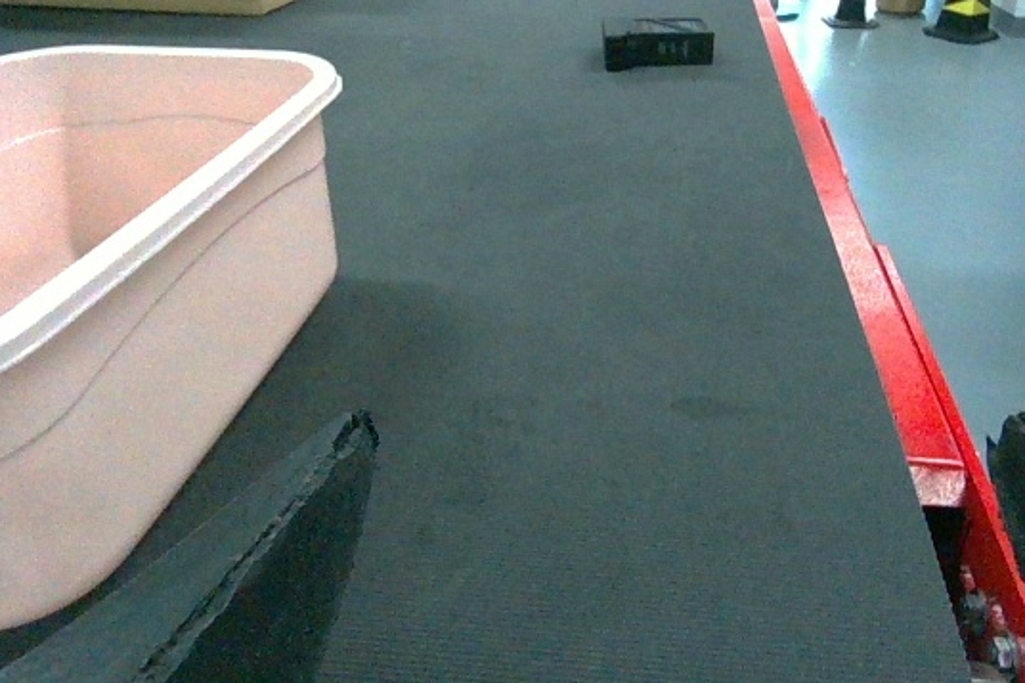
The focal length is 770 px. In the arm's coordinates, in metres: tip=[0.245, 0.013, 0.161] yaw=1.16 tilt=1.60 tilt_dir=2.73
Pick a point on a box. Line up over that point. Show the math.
Box: pixel (165, 219)
Spot straight below the gripper: below the picture
Gap right in the picture ≈ -0.181 m
Gap up in the picture ≈ 0.186 m
Picture right, in the arm's axes = (cos(yaw), sin(yaw)) = (cos(1.16), sin(1.16)) = (0.399, 0.917)
Picture up, in the arm's axes = (-sin(yaw), cos(yaw)) = (-0.917, 0.399)
Move = gap right × picture right + gap up × picture up = -0.181 × (0.399, 0.917) + 0.186 × (-0.917, 0.399) = (-0.243, -0.092) m
Target = tip + move = (0.245, 0.013) + (-0.243, -0.092) = (0.002, -0.079) m
Distance to move = √((-0.243)² + (-0.092)²) = 0.260 m
Lined up before moving (within 0.02 m)? 0.260 ≥ 0.02, so no
